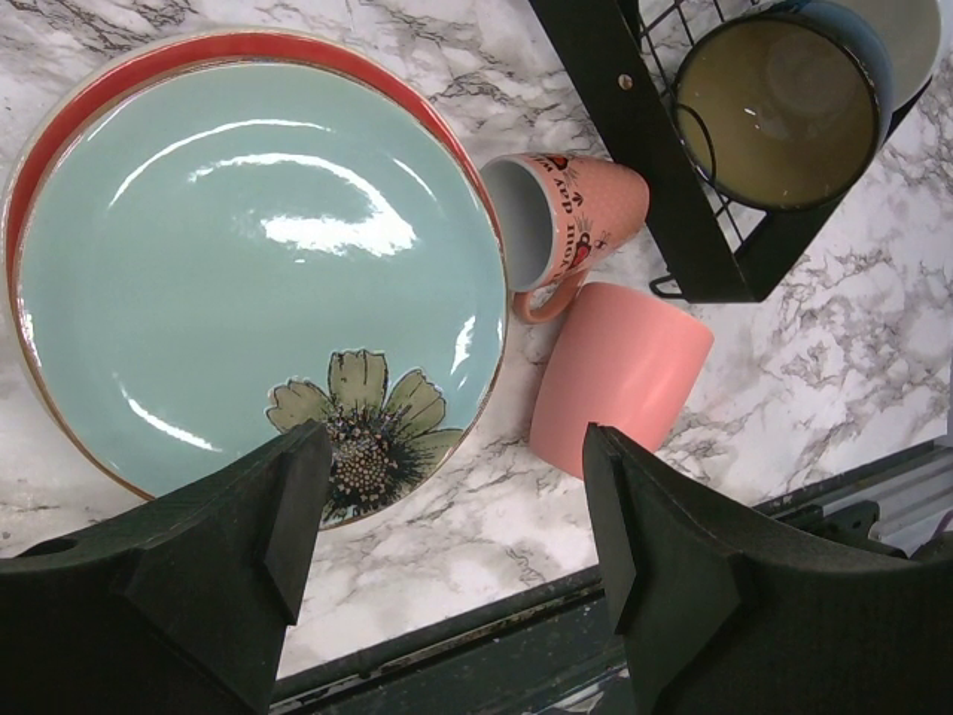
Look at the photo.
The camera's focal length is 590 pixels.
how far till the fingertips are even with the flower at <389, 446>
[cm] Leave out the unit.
6.9
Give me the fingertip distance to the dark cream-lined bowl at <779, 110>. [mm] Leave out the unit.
330
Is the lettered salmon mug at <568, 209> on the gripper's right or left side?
right
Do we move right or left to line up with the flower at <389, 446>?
left
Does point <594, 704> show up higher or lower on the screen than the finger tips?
lower
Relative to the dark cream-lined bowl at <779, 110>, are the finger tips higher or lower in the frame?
lower
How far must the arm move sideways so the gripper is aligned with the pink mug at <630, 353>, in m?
right: 0.085
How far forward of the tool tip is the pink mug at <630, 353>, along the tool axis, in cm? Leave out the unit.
12.1
